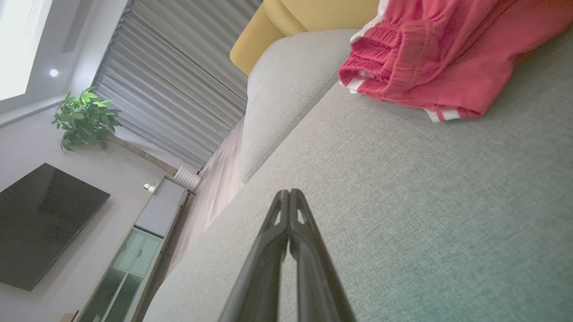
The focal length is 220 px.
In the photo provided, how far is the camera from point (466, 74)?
141mm

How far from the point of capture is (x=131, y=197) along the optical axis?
9.203 ft

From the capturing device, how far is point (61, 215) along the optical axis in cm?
202.2

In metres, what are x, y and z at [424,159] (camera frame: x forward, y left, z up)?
(0.164, -0.103, 0.014)

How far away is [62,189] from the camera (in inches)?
86.12

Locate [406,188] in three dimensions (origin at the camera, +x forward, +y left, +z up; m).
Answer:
(0.163, -0.089, -0.007)

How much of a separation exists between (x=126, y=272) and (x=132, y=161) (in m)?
1.94

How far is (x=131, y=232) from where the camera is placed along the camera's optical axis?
2.15 m

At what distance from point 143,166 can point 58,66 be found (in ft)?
5.43

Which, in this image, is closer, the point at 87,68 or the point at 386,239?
the point at 386,239

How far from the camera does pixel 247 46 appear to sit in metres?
2.49

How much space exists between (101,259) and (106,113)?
5.958 ft

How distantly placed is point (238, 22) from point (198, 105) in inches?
53.87

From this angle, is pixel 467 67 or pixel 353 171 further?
pixel 353 171

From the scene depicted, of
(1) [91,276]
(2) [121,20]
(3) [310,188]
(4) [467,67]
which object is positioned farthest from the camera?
(2) [121,20]

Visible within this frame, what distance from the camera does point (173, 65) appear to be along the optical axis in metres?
3.23

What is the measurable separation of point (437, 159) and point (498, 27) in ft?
0.29

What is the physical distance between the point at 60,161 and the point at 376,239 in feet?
11.64

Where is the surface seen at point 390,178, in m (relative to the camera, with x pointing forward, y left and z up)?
(0.178, -0.084, 0.000)

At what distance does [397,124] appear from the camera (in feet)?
0.67

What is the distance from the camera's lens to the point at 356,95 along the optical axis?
0.29 metres

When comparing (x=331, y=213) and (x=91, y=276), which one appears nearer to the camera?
(x=331, y=213)

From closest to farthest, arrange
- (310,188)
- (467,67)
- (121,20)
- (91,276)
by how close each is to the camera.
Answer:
1. (467,67)
2. (310,188)
3. (91,276)
4. (121,20)
